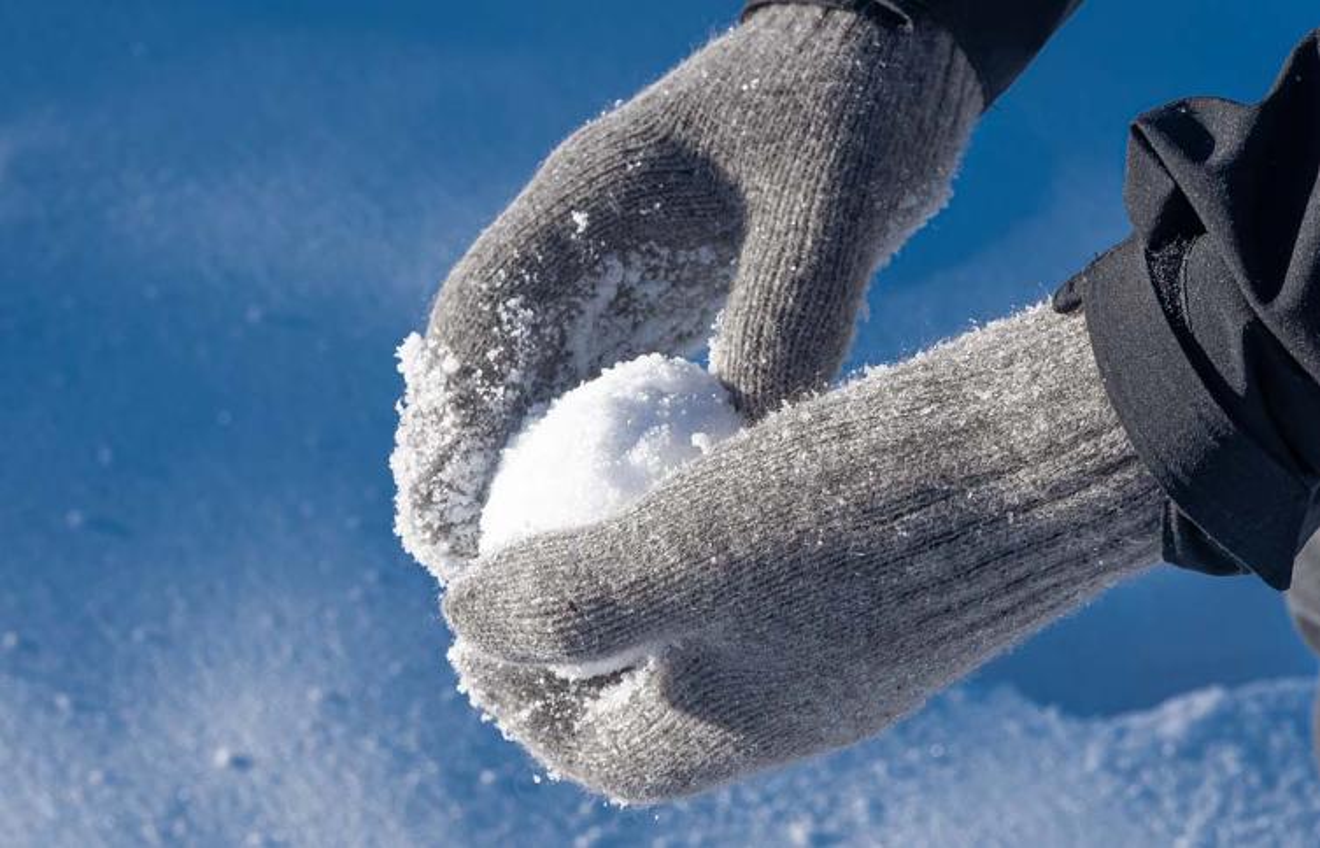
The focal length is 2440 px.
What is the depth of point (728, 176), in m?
0.810
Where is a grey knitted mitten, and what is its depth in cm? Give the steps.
Position in the image: (814, 566)
Opposite edges: (493, 713), (1124, 435)
Apparent span = sqrt((1124 - 493)^2 + (713 - 435)^2) = 690 px
Real span ≈ 20.0 cm
Depth = focal length * real span / apparent span = 2440 * 20.0 / 690 = 70.7 cm
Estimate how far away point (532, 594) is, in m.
0.727
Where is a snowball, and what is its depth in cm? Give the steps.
Position in the image: (605, 447)
Opposite edges: (481, 522), (717, 381)
Apparent span = sqrt((717 - 481)^2 + (522 - 381)^2) = 275 px
Real span ≈ 8.9 cm
Depth = focal length * real span / apparent span = 2440 * 8.9 / 275 = 79.0 cm
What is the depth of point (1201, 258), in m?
0.652
